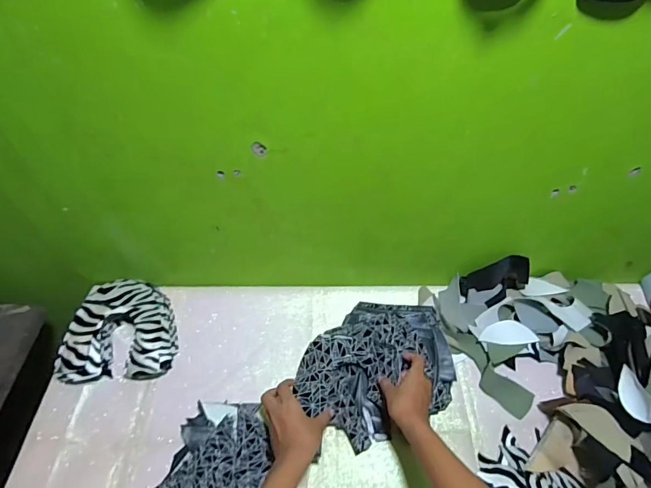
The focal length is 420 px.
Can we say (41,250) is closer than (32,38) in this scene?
No

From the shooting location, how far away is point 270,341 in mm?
784

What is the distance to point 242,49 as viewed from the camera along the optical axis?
494 millimetres

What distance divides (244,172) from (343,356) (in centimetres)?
32.8

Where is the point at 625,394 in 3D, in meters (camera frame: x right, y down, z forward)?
(0.456, 0.230, 0.596)

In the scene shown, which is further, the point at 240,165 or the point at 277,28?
the point at 240,165

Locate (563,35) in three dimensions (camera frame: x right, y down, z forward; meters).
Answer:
(0.270, -0.236, 0.450)

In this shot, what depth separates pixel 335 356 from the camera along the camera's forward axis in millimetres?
677

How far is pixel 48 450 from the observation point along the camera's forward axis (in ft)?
2.21

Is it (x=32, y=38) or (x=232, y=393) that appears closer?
(x=32, y=38)

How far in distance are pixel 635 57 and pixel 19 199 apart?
0.90 meters

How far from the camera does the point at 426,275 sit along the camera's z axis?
2.607 ft

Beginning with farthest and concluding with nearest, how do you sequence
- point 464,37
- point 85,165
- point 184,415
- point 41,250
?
point 41,250
point 184,415
point 85,165
point 464,37

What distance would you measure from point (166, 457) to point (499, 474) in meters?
0.51

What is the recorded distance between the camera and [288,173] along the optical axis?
2.076 feet

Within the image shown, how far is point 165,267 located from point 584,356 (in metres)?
0.76

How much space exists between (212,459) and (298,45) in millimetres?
570

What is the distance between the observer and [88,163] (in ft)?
2.09

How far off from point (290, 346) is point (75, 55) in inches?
21.03

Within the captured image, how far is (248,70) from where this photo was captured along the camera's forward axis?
0.52 m

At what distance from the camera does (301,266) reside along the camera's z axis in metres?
0.78

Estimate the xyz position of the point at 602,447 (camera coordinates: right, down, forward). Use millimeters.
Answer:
(389, 286, 553)

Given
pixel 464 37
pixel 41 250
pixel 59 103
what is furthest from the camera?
pixel 41 250
